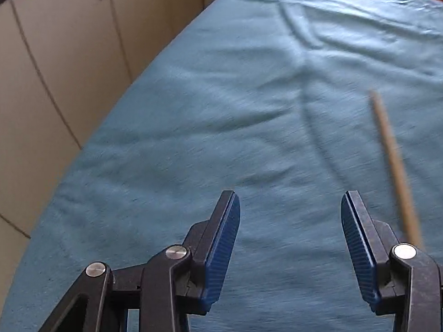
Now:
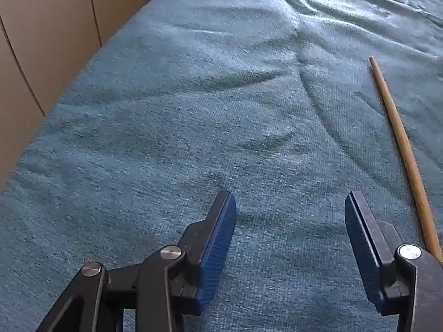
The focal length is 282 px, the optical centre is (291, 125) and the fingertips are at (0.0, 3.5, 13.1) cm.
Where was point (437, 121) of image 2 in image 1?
[436, 146]
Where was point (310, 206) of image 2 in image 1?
[305, 232]
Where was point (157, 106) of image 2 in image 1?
[173, 146]
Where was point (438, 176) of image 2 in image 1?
[432, 201]
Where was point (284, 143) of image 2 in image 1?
[284, 176]
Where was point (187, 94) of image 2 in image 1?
[199, 135]
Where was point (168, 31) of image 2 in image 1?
[183, 75]
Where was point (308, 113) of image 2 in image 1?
[308, 148]
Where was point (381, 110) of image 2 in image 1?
[378, 141]
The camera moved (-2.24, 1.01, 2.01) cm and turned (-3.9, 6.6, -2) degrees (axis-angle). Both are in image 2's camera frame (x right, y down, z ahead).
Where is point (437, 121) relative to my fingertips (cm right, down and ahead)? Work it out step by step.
In image 1: (436, 146)
Lens distortion: significant, but it mostly cancels in the depth
Corrected for the turn = (436, 146) rotated by (3.9, -6.6, 2) degrees = (396, 130)
Disparity in x = 396 - 437 = -41 px
Pixels from centre = 396 - 291 = 105 px
Depth = (focal length * move right - pixels from centre * move ahead) / disparity = (282 * (-2.24) - 105 * 2.01) / (-41) = (-631.68 - 211.05) / (-41) = -842.73 / (-41) = 20.6 cm
Right of the camera: about 11.8 cm
Down from the camera: about -0.3 cm
From the fingertips = (right, down, depth) - fingertips = (11.8, -0.3, 20.6) - (0.0, 3.5, 13.1) = (11.8, -3.8, 7.5) cm
Between the fingers? no
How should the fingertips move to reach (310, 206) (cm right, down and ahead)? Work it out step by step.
In image 1: (305, 232)
Lens distortion: small
Corrected for the turn = (305, 232) rotated by (3.9, -6.6, 2) degrees = (269, 211)
Disparity in x = 269 - 310 = -41 px
Pixels from centre = 269 - 291 = -22 px
Depth = (focal length * move right - pixels from centre * move ahead) / disparity = (282 * (-2.24) - (-22) * 2.01) / (-41) = (-631.68 - (-44.22)) / (-41) = -587.46 / (-41) = 14.3 cm
Right of the camera: about 1.0 cm
Down from the camera: about 4.3 cm
From the fingertips = (right, down, depth) - fingertips = (1.0, 4.3, 14.3) - (0.0, 3.5, 13.1) = (1.0, 0.8, 1.2) cm
Between the fingers? maybe
